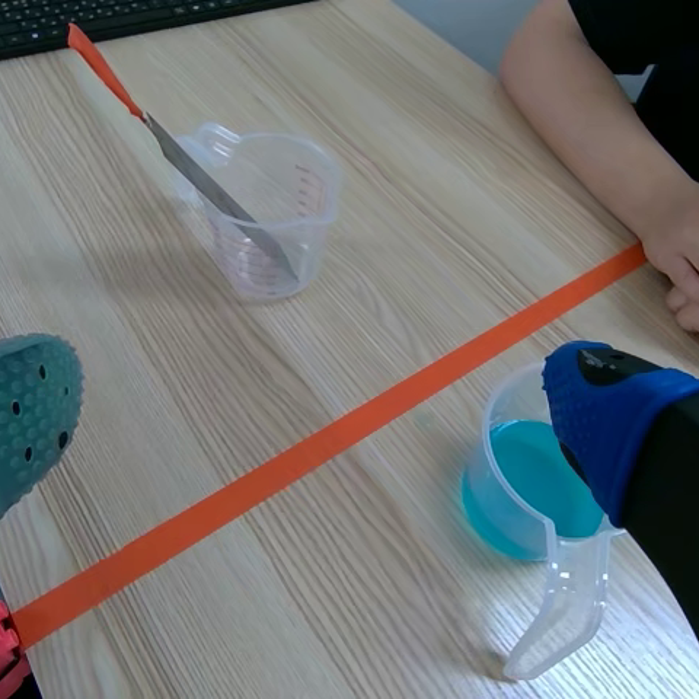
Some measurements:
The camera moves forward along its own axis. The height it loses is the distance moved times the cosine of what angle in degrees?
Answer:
35°
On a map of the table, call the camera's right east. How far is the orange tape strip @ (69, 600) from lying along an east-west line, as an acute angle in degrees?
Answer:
35°
